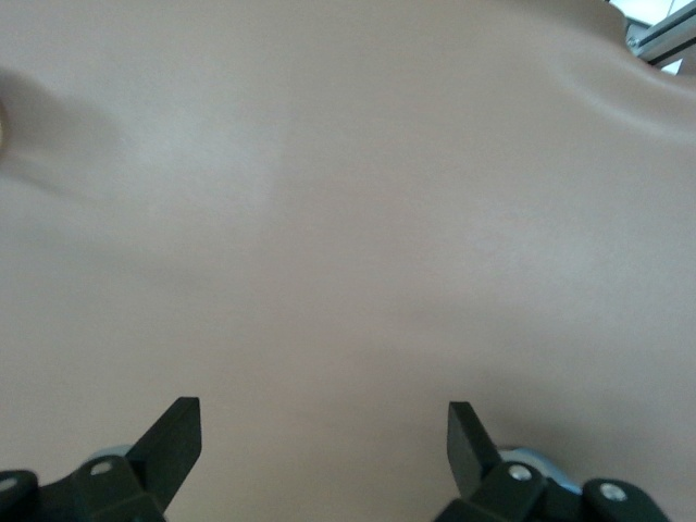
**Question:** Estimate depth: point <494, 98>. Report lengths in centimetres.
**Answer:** Approximately 54.0 cm.

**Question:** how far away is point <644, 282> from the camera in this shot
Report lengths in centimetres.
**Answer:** Approximately 56.8 cm.

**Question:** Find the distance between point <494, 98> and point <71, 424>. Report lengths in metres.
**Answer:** Approximately 0.714 m.

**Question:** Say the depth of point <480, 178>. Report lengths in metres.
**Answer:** Approximately 0.550 m.

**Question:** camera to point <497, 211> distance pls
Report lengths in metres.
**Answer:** Approximately 0.555 m.

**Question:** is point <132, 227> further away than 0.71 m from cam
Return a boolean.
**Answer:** False

